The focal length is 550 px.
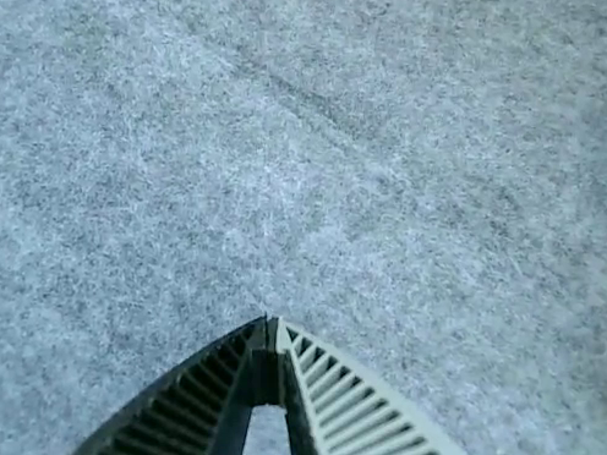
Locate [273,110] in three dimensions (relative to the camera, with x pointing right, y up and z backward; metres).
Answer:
(-0.009, 0.036, -0.172)

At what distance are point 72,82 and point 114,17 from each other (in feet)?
0.088

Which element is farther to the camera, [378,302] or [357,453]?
[378,302]

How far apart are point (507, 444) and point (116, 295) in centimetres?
11.0

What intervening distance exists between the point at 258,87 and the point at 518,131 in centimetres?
8.5

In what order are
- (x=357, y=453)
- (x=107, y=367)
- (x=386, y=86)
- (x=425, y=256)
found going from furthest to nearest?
(x=386, y=86), (x=425, y=256), (x=107, y=367), (x=357, y=453)

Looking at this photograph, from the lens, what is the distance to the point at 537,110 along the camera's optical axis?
0.188 metres

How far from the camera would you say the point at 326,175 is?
0.166 m

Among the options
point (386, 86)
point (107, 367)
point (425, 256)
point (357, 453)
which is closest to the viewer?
point (357, 453)

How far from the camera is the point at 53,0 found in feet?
0.571

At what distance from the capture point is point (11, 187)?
0.493ft

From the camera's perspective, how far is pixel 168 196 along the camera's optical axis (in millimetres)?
156

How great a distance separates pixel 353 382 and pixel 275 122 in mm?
94

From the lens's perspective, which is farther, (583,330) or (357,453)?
(583,330)

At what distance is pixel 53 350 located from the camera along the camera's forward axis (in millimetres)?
136

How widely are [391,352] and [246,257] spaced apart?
4.7cm

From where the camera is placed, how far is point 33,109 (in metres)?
0.160

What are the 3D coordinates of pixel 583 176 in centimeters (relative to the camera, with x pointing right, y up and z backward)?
(9.0, 1.6, -18.0)

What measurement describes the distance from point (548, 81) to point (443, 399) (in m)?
0.117

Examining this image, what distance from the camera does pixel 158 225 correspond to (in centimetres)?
15.2

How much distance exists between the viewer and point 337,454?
0.276ft

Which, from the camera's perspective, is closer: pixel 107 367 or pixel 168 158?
pixel 107 367

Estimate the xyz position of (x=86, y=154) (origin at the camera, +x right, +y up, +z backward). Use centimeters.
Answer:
(-6.2, 2.1, -15.7)
